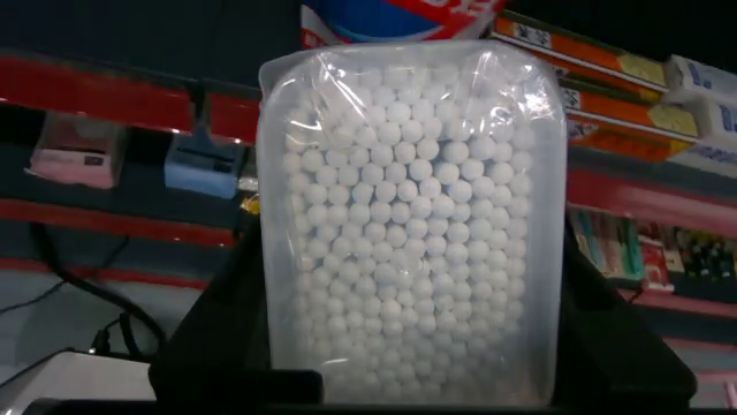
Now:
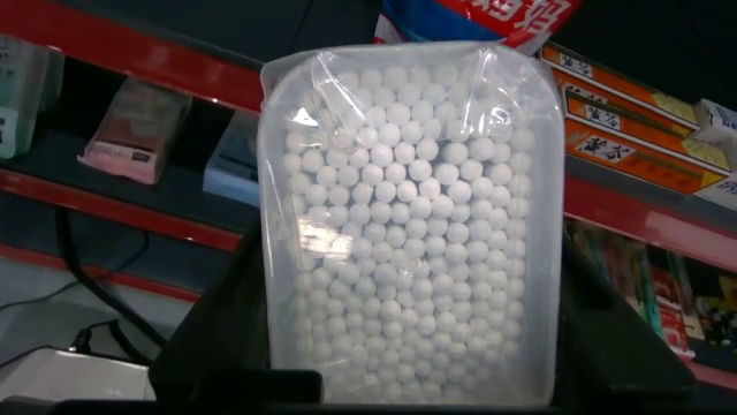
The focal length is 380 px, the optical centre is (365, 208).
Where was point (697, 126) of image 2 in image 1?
[666, 88]
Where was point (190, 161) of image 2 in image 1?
[146, 158]
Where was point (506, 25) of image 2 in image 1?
[441, 11]
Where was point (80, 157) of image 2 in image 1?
[27, 169]
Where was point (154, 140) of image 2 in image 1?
[105, 140]
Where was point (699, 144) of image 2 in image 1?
[667, 111]
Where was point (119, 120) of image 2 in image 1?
[61, 122]
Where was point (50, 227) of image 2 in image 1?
[24, 233]
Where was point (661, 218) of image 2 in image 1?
[632, 191]
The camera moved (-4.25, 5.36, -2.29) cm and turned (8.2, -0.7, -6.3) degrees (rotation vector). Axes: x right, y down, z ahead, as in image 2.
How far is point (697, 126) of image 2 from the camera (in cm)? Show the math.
Match in image 1: (666, 88)
Lens distortion: small
With the camera's turn undone = (666, 88) rotated by (-8.2, 0.7, 6.3) degrees = (673, 178)
Shift in y = 178 − 126 = 52 px
Pixels from centre = 178 − 208 = -30 px
Depth = (focal length × move down − pixels from centre × move ahead) ÷ shift = (380 × 5.36 − (-30) × (-2.29)) ÷ 52 = (2036.8 − 68.7) ÷ 52 = 1968.1 ÷ 52 = 37.8 cm
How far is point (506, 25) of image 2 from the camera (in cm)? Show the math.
Match in image 1: (441, 11)
Lens distortion: small
With the camera's turn undone = (441, 11) rotated by (-8.2, 0.7, 6.3) degrees = (458, 84)
Shift in y = 84 − 25 = 59 px
Pixels from centre = 84 − 208 = -124 px
Depth = (focal length × move down − pixels from centre × move ahead) ÷ shift = (380 × 5.36 − (-124) × (-2.29)) ÷ 59 = (2036.8 − 283.96) ÷ 59 = 1752.84 ÷ 59 = 29.7 cm
